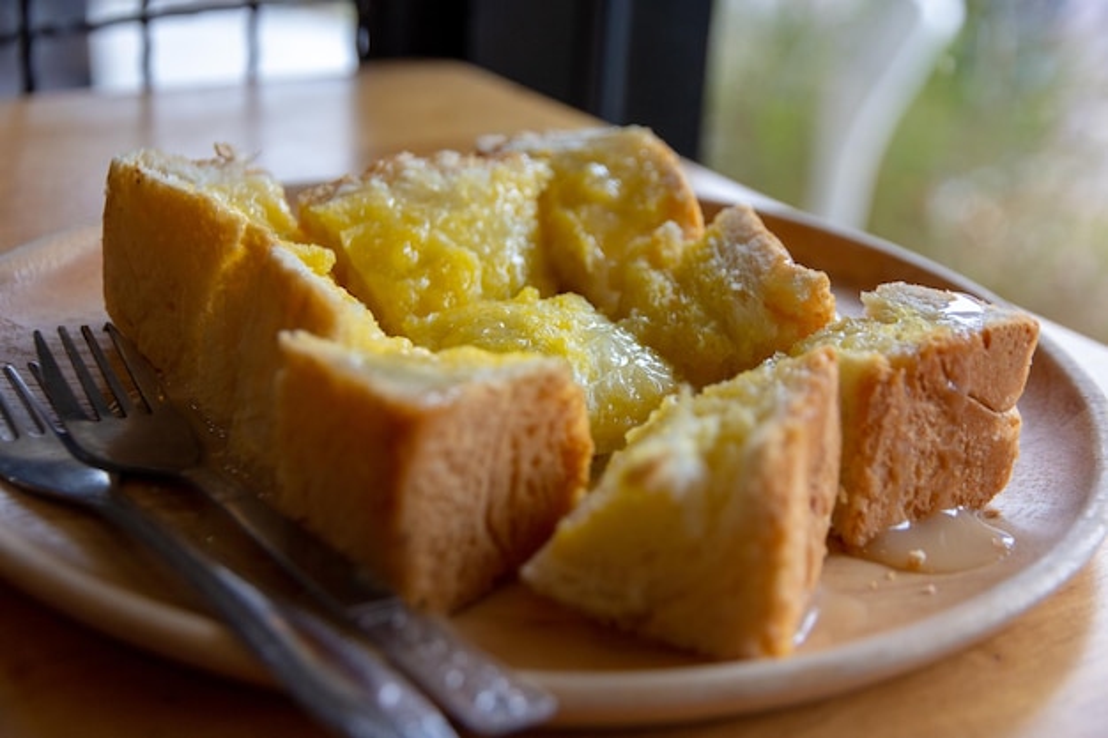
### Tell me the distance between the melted butter at 940,544 and the thick-cut bread at 238,358. Report lengths in millimetres. A rough figure will do. Write numbers in words.
one hundred forty-nine millimetres

### Tell me the distance between the spot at 61,406 and the fork tine at 89,379. Report lengths in millimetres. A rough figure will do. Write numbers in words.
fourteen millimetres

### Tell me the distance between the spot at 324,324 and the spot at 576,462. Report lengths in millimetres. A rough figure will do. Write numbers in words.
fifty-six millimetres

### What is the distance between the camera and the melted butter at 940,544 in millimetres? A rough figure will do. Write numbers in words.
three hundred ninety-one millimetres

### what depth is the fork tine at 89,379 at
Report lengths in millimetres. A rough figure will do. Write numbers in words.
four hundred thirteen millimetres

